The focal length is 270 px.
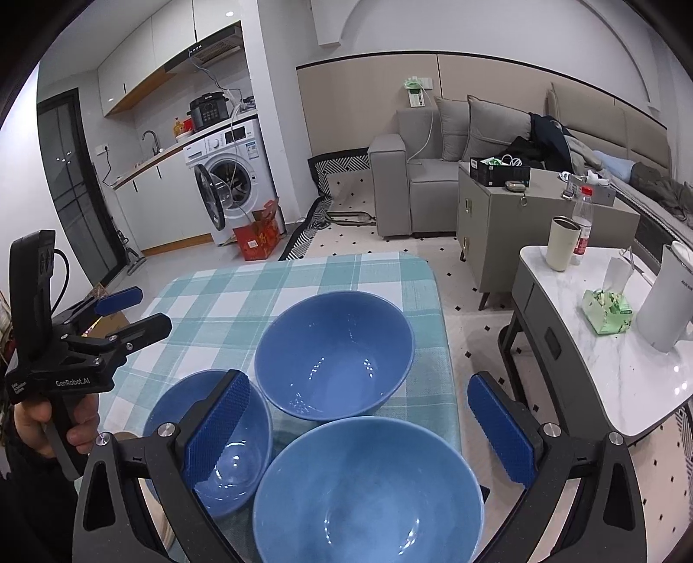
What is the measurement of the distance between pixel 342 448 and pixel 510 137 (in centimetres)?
171.1

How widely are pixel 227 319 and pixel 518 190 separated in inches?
33.22

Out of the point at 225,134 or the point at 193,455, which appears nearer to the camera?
the point at 193,455

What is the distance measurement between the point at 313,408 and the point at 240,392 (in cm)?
19.8

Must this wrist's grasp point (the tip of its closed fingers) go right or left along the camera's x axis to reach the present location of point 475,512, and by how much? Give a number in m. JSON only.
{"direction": "right", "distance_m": 0.080}

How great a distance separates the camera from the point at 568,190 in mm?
610

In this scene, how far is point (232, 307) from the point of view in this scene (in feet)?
1.59

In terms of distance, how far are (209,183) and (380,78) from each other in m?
1.39

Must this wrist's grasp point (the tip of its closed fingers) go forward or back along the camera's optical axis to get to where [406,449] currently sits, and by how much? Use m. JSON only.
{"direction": "forward", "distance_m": 0.065}

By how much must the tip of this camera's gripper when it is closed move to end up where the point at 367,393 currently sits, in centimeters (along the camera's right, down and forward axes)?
(0.9, 7.1, 16.2)

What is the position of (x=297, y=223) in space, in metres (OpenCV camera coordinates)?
(-0.421, -0.517, 1.736)

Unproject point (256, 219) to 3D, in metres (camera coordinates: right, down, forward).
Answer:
(-0.687, -0.537, 1.636)

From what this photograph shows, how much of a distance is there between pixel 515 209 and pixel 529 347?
1.606ft

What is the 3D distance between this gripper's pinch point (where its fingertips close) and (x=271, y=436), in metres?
0.13

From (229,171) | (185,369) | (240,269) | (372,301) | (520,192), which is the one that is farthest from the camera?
(229,171)

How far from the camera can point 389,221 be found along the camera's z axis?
1422mm

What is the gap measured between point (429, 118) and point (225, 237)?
5.619ft

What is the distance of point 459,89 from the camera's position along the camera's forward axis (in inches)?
54.70

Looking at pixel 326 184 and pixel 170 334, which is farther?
pixel 326 184

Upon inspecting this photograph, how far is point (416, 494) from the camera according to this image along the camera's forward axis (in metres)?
0.19

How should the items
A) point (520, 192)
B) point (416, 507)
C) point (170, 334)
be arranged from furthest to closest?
point (520, 192), point (170, 334), point (416, 507)

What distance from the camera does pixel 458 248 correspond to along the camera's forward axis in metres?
1.35

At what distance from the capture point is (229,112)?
1.43 metres

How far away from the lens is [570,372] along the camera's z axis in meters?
0.41

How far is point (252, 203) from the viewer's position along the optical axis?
63.14 inches

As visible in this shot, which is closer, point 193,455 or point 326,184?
point 193,455

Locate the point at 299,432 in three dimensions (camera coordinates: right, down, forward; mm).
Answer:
(-70, 158, 280)
